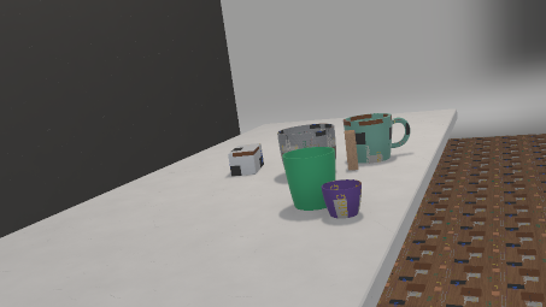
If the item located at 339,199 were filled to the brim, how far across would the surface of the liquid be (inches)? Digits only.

2

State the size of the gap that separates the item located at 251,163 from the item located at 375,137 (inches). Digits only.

7

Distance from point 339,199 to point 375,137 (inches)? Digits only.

12

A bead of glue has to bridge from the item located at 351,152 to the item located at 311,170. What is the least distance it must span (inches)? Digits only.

6

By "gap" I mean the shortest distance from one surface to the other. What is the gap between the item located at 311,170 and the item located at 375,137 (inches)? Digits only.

8

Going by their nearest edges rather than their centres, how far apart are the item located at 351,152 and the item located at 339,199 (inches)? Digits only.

8

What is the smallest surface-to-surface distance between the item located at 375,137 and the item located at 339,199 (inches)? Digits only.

10

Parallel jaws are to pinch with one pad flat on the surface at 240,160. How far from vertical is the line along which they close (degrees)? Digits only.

90

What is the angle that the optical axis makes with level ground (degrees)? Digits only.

11

